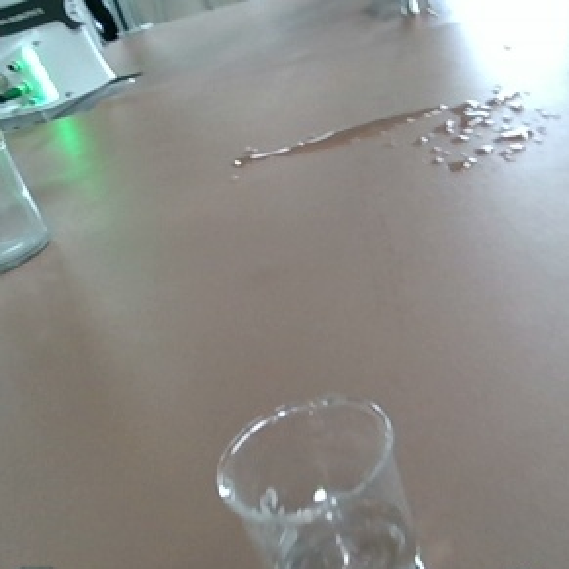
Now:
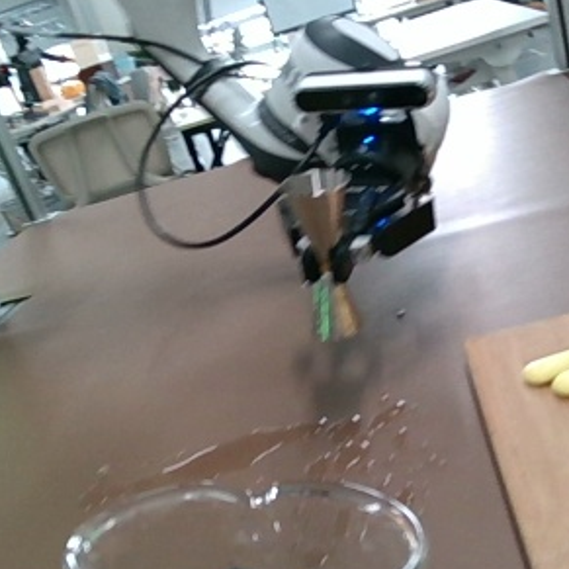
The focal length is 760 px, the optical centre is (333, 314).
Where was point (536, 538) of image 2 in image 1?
out of view
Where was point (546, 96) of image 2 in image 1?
out of view
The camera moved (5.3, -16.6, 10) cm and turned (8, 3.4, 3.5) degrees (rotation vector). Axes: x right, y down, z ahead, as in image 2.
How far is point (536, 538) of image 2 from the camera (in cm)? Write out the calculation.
Same point in image 1: out of view, so can't triangulate
Estimated depth ≈ 36.1 cm
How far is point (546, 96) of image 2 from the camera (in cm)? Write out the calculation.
Same point in image 1: out of view, so can't triangulate
Estimated depth ≈ 130.8 cm
